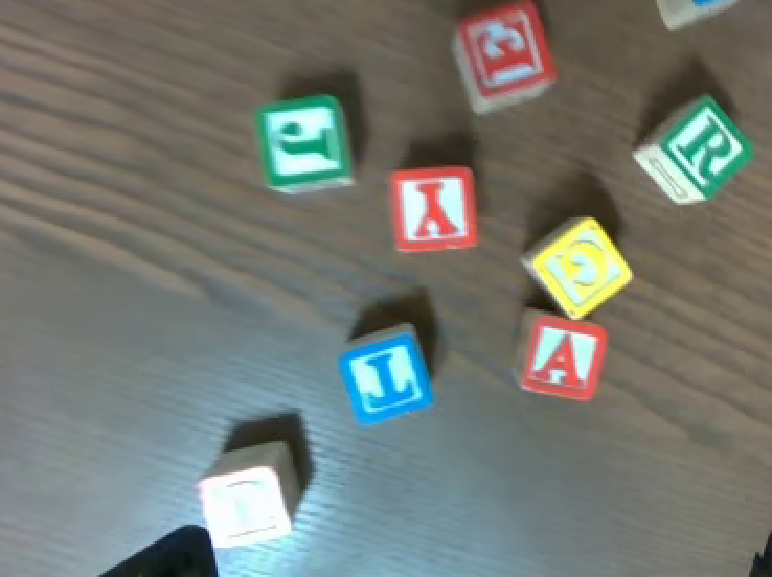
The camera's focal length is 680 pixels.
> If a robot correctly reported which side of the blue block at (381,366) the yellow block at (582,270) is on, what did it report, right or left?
right
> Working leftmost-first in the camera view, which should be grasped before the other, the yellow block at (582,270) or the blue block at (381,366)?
the blue block
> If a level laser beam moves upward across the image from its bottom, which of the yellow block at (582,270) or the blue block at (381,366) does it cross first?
the blue block
